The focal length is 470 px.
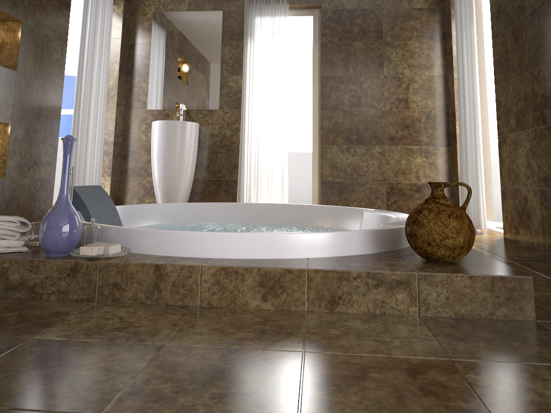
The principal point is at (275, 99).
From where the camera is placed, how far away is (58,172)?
15.0 feet

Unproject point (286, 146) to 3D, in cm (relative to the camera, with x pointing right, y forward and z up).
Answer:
(11, 470, -47)

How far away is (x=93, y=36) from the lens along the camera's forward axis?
4.16m

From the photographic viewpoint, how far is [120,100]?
481 cm

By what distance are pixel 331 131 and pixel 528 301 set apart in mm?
3339

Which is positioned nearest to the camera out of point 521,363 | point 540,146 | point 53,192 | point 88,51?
point 521,363

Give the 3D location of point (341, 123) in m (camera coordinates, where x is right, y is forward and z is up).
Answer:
(0.67, 4.69, -0.25)

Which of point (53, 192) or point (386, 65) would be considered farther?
point (386, 65)

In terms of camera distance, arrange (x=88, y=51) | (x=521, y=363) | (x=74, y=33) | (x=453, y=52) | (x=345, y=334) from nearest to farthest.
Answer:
(x=521, y=363) < (x=345, y=334) < (x=88, y=51) < (x=453, y=52) < (x=74, y=33)

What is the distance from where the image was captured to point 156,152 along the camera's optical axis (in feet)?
14.4

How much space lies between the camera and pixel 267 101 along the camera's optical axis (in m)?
4.79

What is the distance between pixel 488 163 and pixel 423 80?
1.00 metres

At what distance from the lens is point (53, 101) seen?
3.59 meters

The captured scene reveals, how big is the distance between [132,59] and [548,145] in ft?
13.0

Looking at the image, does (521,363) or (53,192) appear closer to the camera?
(521,363)

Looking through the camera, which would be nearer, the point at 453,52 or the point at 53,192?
the point at 53,192

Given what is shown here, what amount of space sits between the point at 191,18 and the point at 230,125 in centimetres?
123

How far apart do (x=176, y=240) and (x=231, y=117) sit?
3.20 m

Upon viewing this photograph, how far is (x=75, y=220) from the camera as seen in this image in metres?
1.59

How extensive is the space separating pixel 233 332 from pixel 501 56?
9.38 feet

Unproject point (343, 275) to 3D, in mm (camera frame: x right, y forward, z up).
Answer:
(207, 1424, -538)

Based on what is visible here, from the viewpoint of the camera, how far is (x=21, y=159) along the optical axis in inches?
126

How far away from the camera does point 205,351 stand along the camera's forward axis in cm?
108
